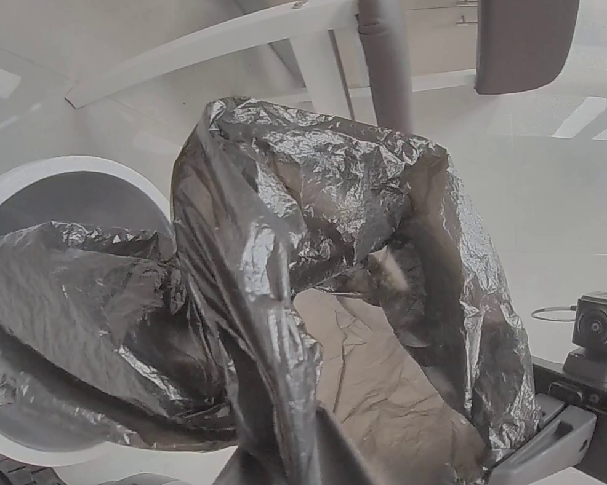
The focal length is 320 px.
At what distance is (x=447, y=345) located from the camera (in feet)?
0.430

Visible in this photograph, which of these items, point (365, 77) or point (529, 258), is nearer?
point (365, 77)

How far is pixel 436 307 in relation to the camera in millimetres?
133

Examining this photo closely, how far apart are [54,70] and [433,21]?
0.873m

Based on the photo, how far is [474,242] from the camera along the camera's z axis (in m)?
0.126

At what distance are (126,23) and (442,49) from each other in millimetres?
855

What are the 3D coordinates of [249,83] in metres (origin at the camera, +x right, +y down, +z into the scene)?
(-0.154, -0.460, 0.854)

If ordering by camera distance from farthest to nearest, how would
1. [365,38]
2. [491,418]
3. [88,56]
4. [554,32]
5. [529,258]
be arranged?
[529,258] > [554,32] > [88,56] > [365,38] > [491,418]

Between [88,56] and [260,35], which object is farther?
[88,56]

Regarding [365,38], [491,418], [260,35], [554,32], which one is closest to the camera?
[491,418]

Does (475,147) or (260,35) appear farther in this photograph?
(475,147)

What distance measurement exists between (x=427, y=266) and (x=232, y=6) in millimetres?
924

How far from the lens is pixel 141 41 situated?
482mm

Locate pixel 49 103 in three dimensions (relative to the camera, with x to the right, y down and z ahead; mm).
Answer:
(-354, -195, 345)

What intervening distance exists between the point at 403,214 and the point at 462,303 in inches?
1.82

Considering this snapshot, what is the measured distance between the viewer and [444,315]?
0.131m

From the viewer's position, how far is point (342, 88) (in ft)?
0.988

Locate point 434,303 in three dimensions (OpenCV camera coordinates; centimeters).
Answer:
(5.8, 2.7, 13.3)

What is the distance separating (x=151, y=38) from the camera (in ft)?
1.648

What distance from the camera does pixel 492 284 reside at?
0.127m

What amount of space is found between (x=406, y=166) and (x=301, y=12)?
0.673ft

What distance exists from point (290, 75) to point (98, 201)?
1.061m

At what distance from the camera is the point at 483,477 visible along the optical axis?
10.0 cm
